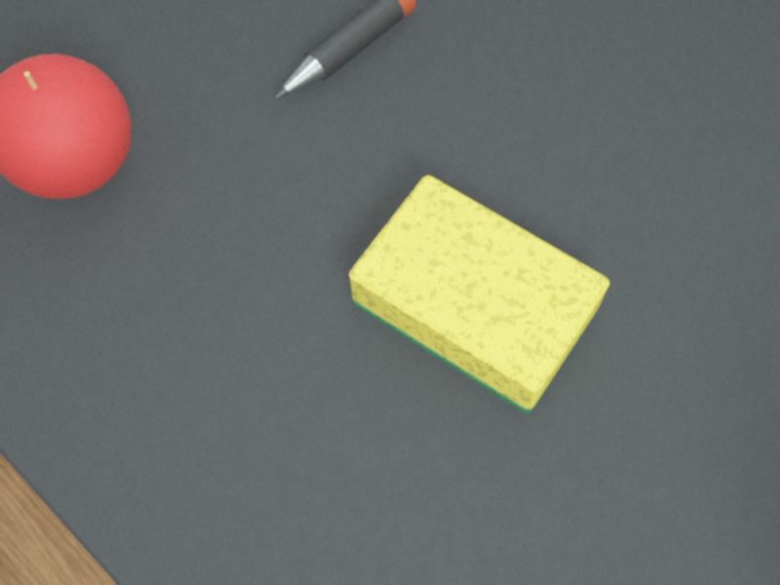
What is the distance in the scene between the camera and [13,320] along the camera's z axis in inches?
18.59

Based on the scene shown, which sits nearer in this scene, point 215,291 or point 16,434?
point 16,434

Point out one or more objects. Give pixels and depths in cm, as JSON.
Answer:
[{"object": "sponge", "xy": [477, 292], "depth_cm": 43.8}]

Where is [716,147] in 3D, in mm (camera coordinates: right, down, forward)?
(171, -76, 508)

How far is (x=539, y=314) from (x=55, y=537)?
1090mm

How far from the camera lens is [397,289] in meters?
0.439

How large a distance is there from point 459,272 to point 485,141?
0.329 feet

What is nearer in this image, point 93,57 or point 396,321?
point 396,321

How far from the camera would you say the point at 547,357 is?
16.71 inches

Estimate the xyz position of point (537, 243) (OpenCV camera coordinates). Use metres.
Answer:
(0.068, -0.023, 0.448)

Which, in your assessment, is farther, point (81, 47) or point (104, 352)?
point (81, 47)

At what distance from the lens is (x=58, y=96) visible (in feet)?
1.475

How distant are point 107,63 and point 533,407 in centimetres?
29.9

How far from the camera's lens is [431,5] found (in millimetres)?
550

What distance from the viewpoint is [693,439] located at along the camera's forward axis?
44.3 cm

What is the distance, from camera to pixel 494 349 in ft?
1.399

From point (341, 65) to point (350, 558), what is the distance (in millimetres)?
259

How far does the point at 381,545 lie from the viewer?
0.425m
